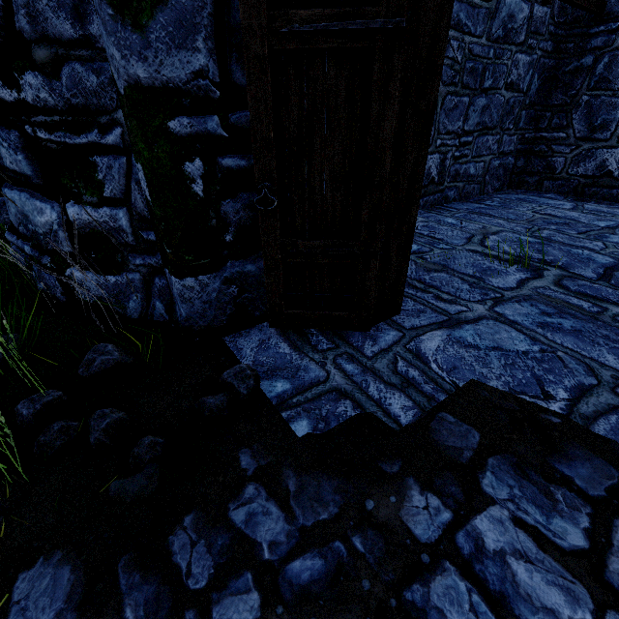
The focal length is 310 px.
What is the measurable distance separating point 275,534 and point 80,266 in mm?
2540

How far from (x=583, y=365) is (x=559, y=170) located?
6626mm

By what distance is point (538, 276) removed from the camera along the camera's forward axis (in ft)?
11.0

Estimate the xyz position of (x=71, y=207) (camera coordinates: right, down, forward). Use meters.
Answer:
(-1.76, -0.75, 2.29)

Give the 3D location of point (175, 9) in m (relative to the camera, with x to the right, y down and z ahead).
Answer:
(-0.64, -1.44, 1.48)

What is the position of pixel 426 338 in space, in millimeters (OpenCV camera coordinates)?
(911, 223, 2420)

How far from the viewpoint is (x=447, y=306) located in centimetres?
283

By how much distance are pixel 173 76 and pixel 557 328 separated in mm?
3166

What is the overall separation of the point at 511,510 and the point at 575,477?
1.34 ft

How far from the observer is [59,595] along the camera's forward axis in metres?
1.13

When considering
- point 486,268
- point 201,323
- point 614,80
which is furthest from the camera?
point 614,80

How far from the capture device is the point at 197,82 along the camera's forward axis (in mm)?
1652

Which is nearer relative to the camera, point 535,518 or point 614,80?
point 535,518

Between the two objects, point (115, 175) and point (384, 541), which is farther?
point (115, 175)

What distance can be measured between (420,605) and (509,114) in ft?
25.6

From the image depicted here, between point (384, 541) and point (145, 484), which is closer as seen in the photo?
point (384, 541)

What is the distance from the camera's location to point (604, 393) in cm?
192

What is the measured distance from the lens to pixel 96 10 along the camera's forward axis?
5.09 ft

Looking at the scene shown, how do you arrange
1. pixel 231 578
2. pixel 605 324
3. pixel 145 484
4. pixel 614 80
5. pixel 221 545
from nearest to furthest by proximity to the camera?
1. pixel 231 578
2. pixel 221 545
3. pixel 145 484
4. pixel 605 324
5. pixel 614 80

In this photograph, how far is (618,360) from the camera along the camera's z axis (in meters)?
2.18

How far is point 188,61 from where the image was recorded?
5.22ft

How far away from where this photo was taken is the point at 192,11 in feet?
4.98

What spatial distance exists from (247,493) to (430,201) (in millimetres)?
5852
